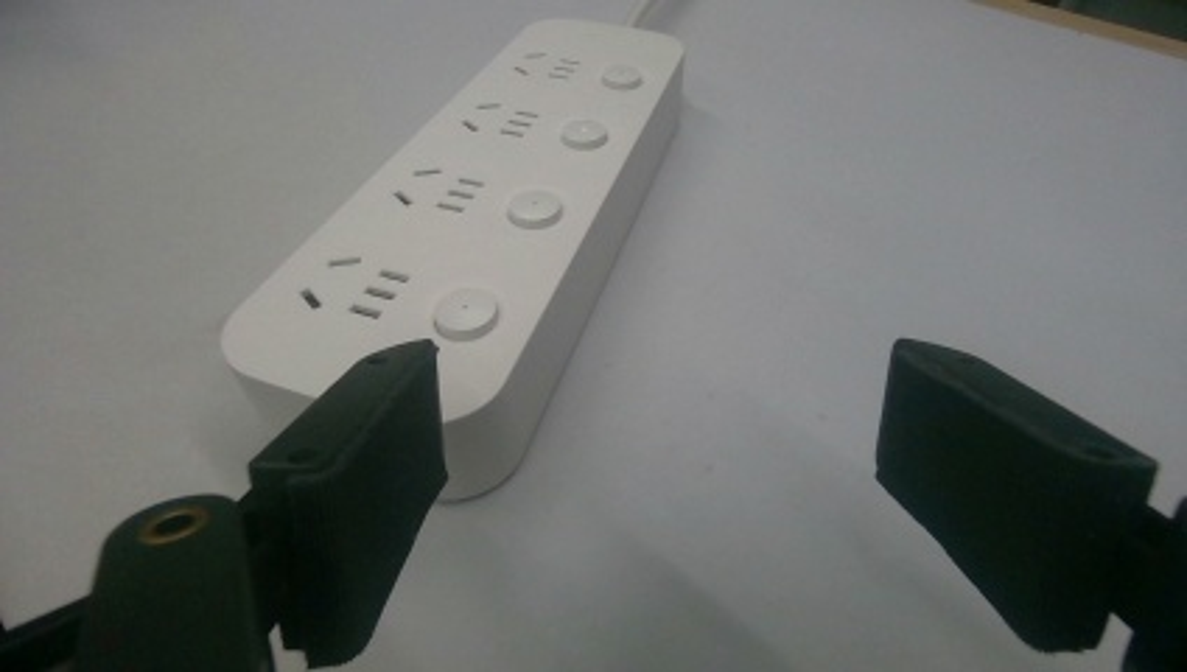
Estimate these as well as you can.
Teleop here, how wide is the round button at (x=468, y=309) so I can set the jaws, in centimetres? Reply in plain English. The estimated width of the round button at (x=468, y=309) is 1.4 centimetres.
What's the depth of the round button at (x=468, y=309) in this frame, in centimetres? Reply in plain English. The round button at (x=468, y=309) has a depth from the camera of 13.9 centimetres.
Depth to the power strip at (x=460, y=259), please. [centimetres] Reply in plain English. The power strip at (x=460, y=259) appears at a camera distance of 15.3 centimetres.
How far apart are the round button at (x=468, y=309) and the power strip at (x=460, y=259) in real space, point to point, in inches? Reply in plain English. A straight line from the round button at (x=468, y=309) to the power strip at (x=460, y=259) would be 0.8 inches long.
